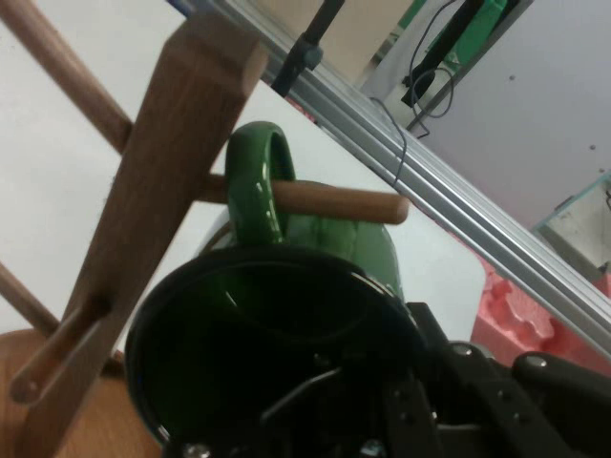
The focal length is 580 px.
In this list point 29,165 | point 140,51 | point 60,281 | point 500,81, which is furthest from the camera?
point 500,81

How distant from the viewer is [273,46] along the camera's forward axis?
2.860 feet

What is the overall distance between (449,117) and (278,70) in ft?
1.208

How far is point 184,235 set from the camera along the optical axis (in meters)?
0.539

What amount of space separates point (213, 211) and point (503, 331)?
2.535 feet

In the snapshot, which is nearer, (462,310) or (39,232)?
(39,232)

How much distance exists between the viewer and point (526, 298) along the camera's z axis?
1.170 m

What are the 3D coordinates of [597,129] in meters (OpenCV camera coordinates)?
(0.507, -0.173, 1.017)

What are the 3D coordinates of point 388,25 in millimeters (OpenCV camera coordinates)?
(123, -305, 872)

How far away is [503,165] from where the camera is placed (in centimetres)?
110.4

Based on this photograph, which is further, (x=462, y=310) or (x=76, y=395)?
(x=462, y=310)

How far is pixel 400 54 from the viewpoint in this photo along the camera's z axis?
1029mm

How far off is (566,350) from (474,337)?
0.556ft

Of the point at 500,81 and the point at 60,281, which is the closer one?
the point at 60,281

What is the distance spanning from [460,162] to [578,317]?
13.71 inches

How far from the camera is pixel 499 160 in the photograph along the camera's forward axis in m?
1.099

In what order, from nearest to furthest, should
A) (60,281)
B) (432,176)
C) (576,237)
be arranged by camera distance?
(60,281) → (432,176) → (576,237)

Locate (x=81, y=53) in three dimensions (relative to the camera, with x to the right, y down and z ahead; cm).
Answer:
(-23.3, -18.2, 60.6)

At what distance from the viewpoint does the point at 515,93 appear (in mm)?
1027

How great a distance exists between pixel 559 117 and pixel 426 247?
19.17 inches

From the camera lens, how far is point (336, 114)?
91.1 centimetres

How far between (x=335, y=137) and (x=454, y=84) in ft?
0.909

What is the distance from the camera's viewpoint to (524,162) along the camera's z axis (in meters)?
1.089
